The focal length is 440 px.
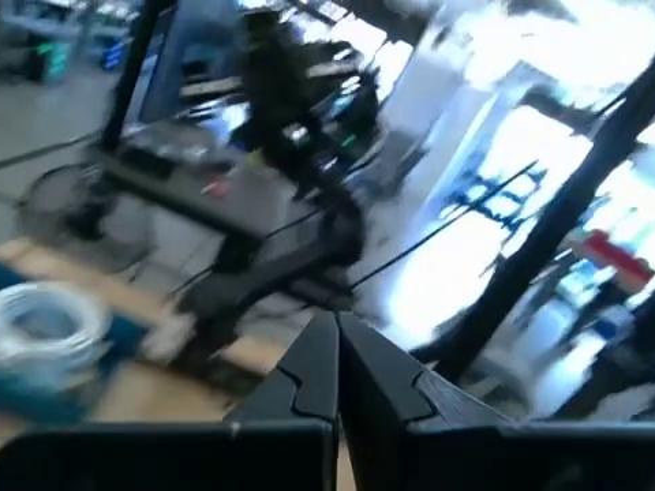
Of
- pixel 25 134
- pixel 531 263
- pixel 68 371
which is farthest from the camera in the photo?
pixel 25 134

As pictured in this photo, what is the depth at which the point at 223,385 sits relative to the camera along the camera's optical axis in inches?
27.50

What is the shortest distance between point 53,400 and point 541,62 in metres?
4.288

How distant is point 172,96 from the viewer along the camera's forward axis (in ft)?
3.012

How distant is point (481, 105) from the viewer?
389.6 cm

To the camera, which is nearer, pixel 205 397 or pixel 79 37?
pixel 205 397

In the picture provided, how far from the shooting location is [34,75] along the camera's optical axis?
11.952ft

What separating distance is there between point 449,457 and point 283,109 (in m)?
0.439

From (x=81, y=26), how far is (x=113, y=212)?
266.2 cm

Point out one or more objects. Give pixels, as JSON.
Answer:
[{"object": "cables", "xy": [32, 318]}]

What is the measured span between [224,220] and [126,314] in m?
0.312

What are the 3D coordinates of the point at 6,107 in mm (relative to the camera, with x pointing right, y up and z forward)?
(-2493, 1076, 3216)

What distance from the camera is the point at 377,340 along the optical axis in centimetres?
8.9

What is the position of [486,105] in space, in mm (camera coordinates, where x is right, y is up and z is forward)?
(1344, 1190, 3883)

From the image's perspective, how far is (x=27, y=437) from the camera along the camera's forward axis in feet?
0.109

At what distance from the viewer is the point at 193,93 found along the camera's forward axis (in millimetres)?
430

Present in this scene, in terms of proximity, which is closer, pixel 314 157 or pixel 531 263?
pixel 314 157

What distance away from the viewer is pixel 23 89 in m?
3.636
